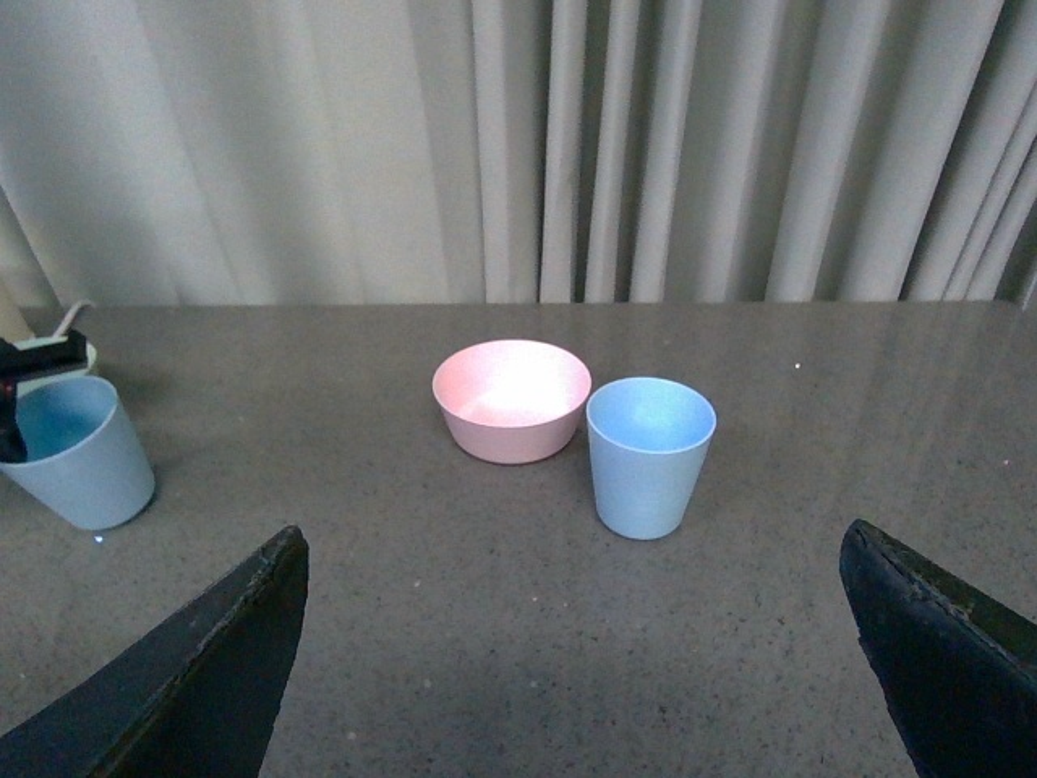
**How far should the light blue plastic tumbler near (650, 425) move left/right, up/down and forward/back, in the camera's frame, to reach where the pink bowl near (509, 396) is?**
95 mm left; 19 mm up; 113 mm forward.

**Can you tell me if the light blue plastic tumbler is too wide for a gripper that opens to 100 mm? True or false?**
False.

